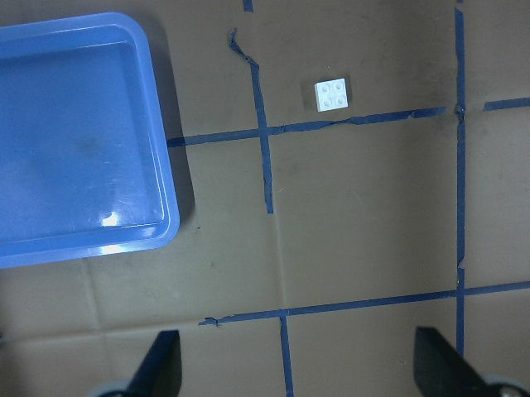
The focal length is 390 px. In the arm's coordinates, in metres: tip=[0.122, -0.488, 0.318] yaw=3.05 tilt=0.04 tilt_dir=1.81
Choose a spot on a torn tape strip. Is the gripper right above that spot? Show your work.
Torn tape strip: at (503, 103)
Spot straight below the gripper: (273, 205)
Error right in the image ≈ 0.278 m
Error up in the image ≈ 0.118 m
Image right, in the arm's axes = (cos(yaw), sin(yaw)) = (cos(3.05), sin(3.05)) = (-0.996, 0.091)
Image up, in the arm's axes = (-sin(yaw), cos(yaw)) = (-0.091, -0.996)
Move = error right * image right + error up * image up = 0.278 * (-0.996, 0.091) + 0.118 * (-0.091, -0.996) = (-0.288, -0.092) m
Goal = tip + move = (0.122, -0.488) + (-0.288, -0.092) = (-0.166, -0.580) m
Distance to move = sqrt((-0.288)^2 + (-0.092)^2) = 0.302 m
Lined up (within 0.02 m)? 0.302 >= 0.02, so no
